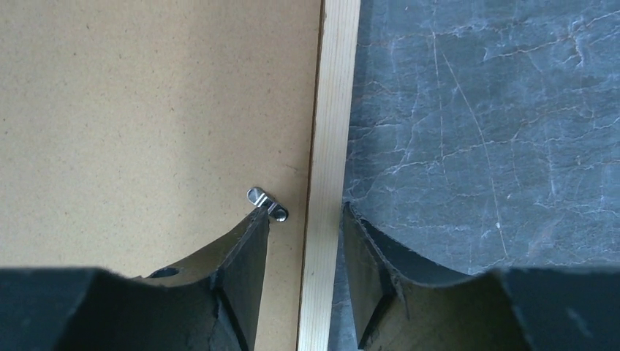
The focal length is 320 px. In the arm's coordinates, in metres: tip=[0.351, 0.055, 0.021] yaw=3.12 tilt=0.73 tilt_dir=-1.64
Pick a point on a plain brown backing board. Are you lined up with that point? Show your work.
Plain brown backing board: pixel (158, 94)
Where the gripper would land if it went straight down: (304, 208)
Gap right in the image: about -0.069 m
Gap up in the image: about 0.055 m
Image right, in the arm's axes = (cos(yaw), sin(yaw)) = (cos(3.12), sin(3.12)) = (-1.000, 0.022)
Image up, in the arm's axes = (-sin(yaw), cos(yaw)) = (-0.022, -1.000)
Move = gap right * image right + gap up * image up = -0.069 * (-1.000, 0.022) + 0.055 * (-0.022, -1.000) = (0.068, -0.057) m
New position = tip + move = (0.351, 0.055) + (0.068, -0.057) = (0.419, -0.002) m
Distance to move = sqrt(0.068^2 + (-0.057)^2) = 0.089 m
Lined up (within 0.02 m)? 0.089 >= 0.02, so no
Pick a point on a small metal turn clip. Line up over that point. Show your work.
Small metal turn clip: pixel (259, 197)
Where the gripper would land if it went straight down: (304, 208)
Gap right in the image: about -0.023 m
Gap up in the image: about 0.006 m
Image right, in the arm's axes = (cos(yaw), sin(yaw)) = (cos(3.12), sin(3.12)) = (-1.000, 0.022)
Image up, in the arm's axes = (-sin(yaw), cos(yaw)) = (-0.022, -1.000)
Move = gap right * image right + gap up * image up = -0.023 * (-1.000, 0.022) + 0.006 * (-0.022, -1.000) = (0.023, -0.007) m
New position = tip + move = (0.351, 0.055) + (0.023, -0.007) = (0.374, 0.048) m
Distance to move = sqrt(0.023^2 + (-0.007)^2) = 0.024 m
Lined up to begin with (within 0.02 m)? 0.024 >= 0.02, so no
